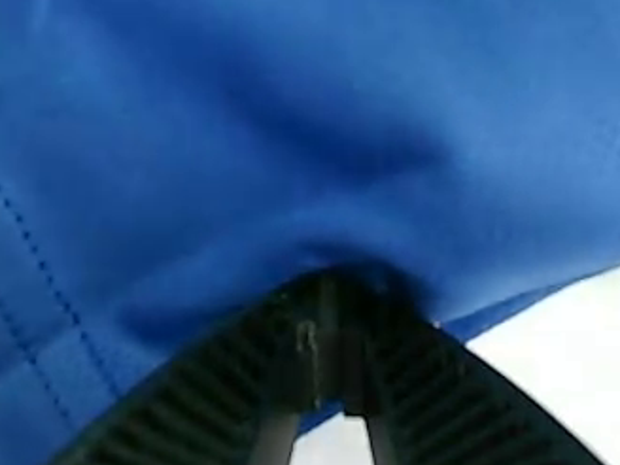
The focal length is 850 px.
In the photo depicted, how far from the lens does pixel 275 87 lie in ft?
0.40

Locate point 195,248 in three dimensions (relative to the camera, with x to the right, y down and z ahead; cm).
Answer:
(-1.7, 0.2, 13.2)

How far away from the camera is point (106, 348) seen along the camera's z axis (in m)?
0.14

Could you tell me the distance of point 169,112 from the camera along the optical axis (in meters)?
0.13

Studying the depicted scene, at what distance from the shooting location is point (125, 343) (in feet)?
0.45

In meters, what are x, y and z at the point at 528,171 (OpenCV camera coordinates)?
(0.031, -0.009, 0.120)

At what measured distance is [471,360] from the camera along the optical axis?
0.342 ft

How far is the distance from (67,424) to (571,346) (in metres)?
0.08

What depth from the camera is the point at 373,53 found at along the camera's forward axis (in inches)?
4.70

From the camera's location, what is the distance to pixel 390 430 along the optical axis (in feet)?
0.32

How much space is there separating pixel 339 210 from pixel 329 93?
18 millimetres

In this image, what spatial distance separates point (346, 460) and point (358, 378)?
0.110 ft

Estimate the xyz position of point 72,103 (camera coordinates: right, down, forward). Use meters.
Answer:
(-0.035, -0.019, 0.128)

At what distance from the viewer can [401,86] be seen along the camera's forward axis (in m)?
0.12

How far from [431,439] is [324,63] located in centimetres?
5.5

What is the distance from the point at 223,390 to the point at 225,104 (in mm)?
44

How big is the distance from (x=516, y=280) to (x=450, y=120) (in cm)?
2.6

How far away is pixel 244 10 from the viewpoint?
120mm
